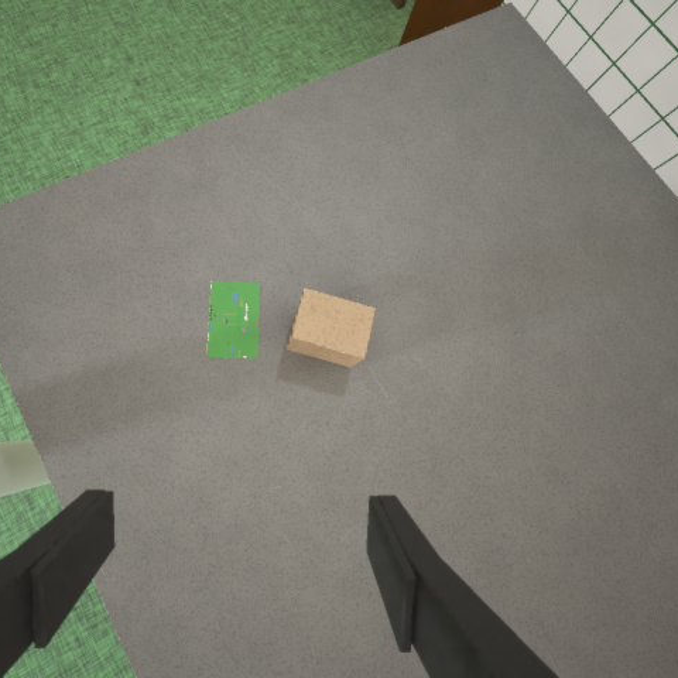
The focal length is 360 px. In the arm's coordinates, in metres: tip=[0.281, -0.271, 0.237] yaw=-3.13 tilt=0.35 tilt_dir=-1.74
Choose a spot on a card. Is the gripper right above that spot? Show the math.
Card: at (233, 319)
Going straight down, the gripper lands at: (252, 451)
Offset right in the image ≈ -0.025 m
Offset up in the image ≈ 0.136 m
Image right, in the arm's axes = (cos(yaw), sin(yaw)) = (cos(-3.13), sin(-3.13)) = (-1.000, -0.012)
Image up, in the arm's axes = (-sin(yaw), cos(yaw)) = (0.012, -1.000)
Move = offset right × image right + offset up × image up = -0.025 × (-1.000, -0.012) + 0.136 × (0.012, -1.000) = (0.027, -0.136) m
New position = tip + move = (0.281, -0.271) + (0.027, -0.136) = (0.308, -0.407) m
Length of the move = √(0.027² + (-0.136)²) = 0.139 m
Lined up (within 0.02 m)? 0.139 ≥ 0.02, so no
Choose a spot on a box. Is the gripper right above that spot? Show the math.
Box: at (331, 328)
Going straight down, the gripper lands at: (252, 451)
Offset right in the image ≈ 0.070 m
Offset up in the image ≈ 0.116 m
Image right, in the arm's axes = (cos(yaw), sin(yaw)) = (cos(-3.13), sin(-3.13)) = (-1.000, -0.012)
Image up, in the arm's axes = (-sin(yaw), cos(yaw)) = (0.012, -1.000)
Move = offset right × image right + offset up × image up = 0.070 × (-1.000, -0.012) + 0.116 × (0.012, -1.000) = (-0.069, -0.117) m
New position = tip + move = (0.281, -0.271) + (-0.069, -0.117) = (0.212, -0.388) m
Length of the move = √((-0.069)² + (-0.117)²) = 0.136 m
Lined up (within 0.02 m)? 0.136 ≥ 0.02, so no
